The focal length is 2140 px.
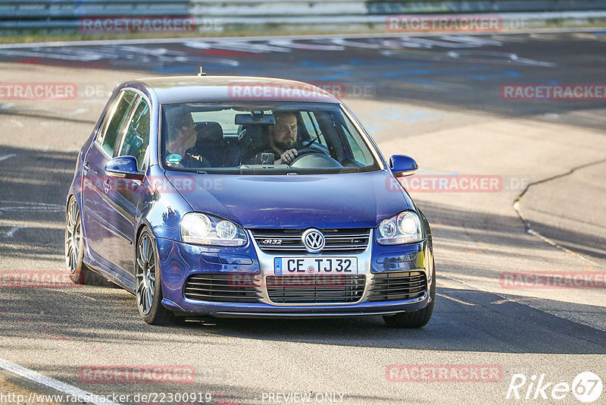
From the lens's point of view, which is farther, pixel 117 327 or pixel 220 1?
pixel 220 1

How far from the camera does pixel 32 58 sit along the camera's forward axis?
154 feet

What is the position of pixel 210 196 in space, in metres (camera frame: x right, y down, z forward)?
(-0.62, -0.04, 14.44)

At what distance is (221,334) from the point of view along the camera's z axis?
47.3ft

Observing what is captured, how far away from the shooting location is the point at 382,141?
119 ft

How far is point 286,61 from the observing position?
50562 millimetres

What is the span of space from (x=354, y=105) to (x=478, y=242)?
58.6ft

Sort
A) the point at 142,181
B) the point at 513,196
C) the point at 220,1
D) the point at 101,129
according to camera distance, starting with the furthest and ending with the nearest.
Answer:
the point at 220,1
the point at 513,196
the point at 101,129
the point at 142,181

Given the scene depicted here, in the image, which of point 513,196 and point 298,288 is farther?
point 513,196

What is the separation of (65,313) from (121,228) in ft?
3.06

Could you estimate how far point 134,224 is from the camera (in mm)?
15195

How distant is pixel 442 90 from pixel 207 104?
3119cm

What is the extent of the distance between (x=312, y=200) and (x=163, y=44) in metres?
41.4

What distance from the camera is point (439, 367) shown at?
13164 millimetres

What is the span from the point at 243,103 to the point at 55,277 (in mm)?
2409

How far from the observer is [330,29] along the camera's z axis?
6250 centimetres

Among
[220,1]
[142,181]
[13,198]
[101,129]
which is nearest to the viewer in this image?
[142,181]

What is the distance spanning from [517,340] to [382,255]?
1363 mm

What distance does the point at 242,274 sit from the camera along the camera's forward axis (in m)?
13.8

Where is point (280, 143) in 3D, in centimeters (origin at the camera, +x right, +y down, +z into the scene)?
(-18, -46, 1681)

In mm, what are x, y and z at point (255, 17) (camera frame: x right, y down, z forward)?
(-1331, -5184, 60187)

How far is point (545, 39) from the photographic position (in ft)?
214

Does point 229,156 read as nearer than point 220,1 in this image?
Yes
